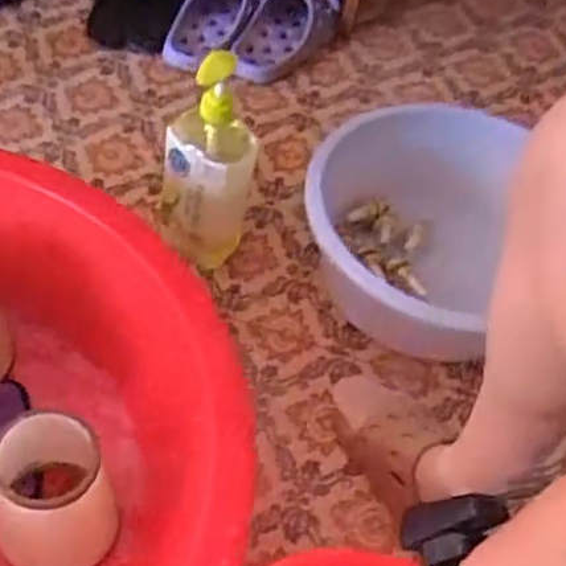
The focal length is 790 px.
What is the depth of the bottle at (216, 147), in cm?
88.9
